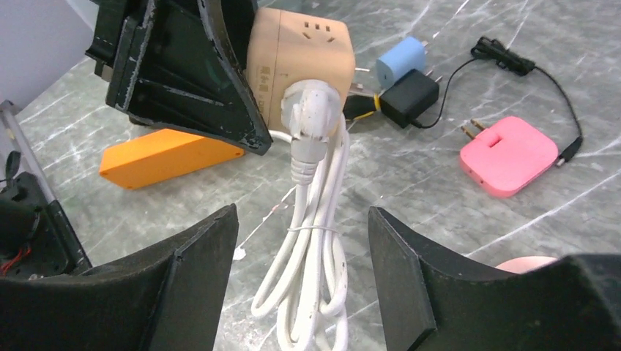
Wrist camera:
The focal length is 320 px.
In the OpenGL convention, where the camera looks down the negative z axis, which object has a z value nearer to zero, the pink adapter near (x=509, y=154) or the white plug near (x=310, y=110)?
The white plug.
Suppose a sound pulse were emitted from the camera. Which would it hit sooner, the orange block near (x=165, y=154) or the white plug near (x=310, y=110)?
The white plug.
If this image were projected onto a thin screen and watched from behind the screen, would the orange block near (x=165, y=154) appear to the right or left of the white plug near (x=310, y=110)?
Right.
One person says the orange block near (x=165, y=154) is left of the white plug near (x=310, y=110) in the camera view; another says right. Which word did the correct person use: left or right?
Left.
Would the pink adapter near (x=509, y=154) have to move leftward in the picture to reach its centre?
Yes.
